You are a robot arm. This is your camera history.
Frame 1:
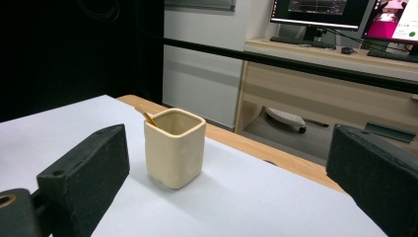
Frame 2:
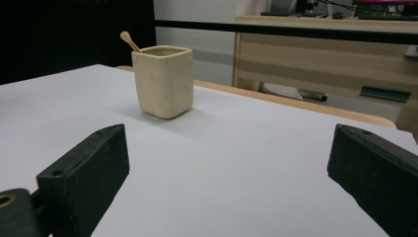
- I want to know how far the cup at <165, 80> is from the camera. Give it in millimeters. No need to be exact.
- 324 millimeters.
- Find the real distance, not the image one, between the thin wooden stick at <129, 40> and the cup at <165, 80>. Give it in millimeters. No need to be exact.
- 85 millimeters.
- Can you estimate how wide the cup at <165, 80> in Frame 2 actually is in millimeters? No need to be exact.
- 93 millimeters.
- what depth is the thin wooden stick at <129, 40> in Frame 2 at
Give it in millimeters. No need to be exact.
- 331 millimeters.
